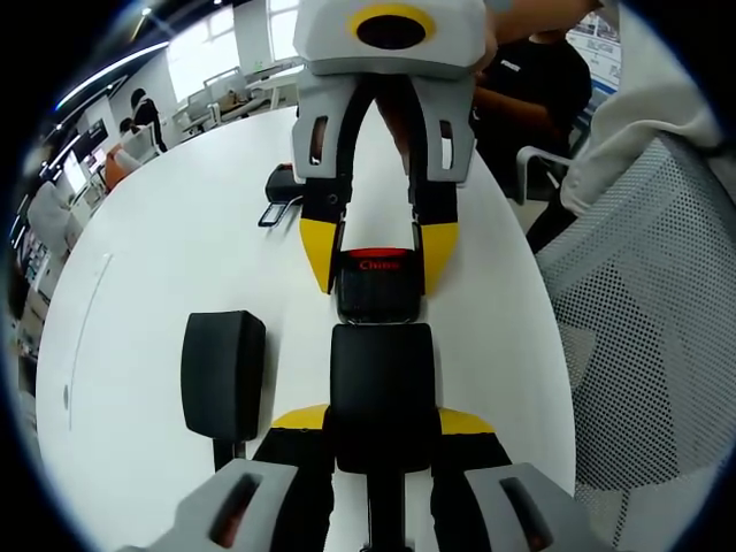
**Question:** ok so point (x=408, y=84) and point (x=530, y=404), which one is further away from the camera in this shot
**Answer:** Point (x=530, y=404).

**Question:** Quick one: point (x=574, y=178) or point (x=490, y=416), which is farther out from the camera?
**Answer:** Point (x=574, y=178).

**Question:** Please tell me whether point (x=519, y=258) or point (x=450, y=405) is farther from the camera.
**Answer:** Point (x=519, y=258).

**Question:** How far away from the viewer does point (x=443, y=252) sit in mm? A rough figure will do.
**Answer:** 135 millimetres.

